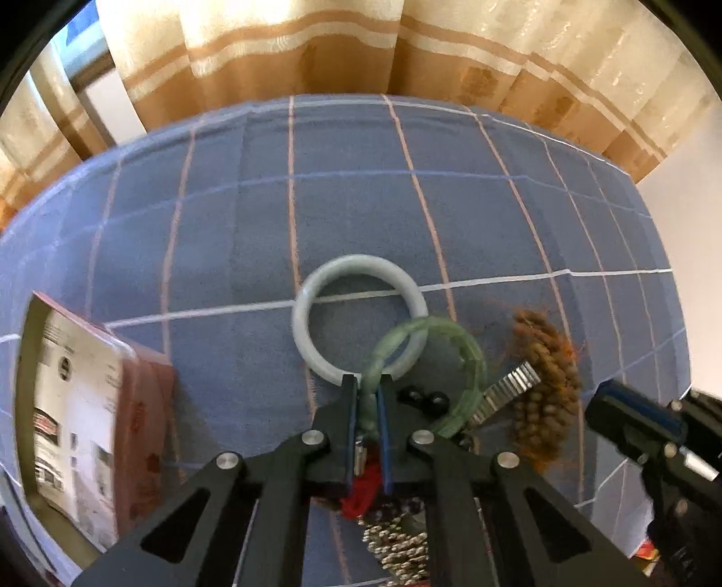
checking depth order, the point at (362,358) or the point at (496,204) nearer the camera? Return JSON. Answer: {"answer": "point at (362,358)"}
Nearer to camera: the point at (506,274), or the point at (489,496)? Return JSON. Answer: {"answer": "point at (489,496)"}
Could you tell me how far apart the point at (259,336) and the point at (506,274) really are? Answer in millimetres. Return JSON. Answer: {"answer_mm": 161}
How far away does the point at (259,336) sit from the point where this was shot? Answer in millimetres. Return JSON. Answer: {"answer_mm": 146}
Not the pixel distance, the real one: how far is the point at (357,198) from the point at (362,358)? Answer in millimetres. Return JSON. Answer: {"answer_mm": 104}
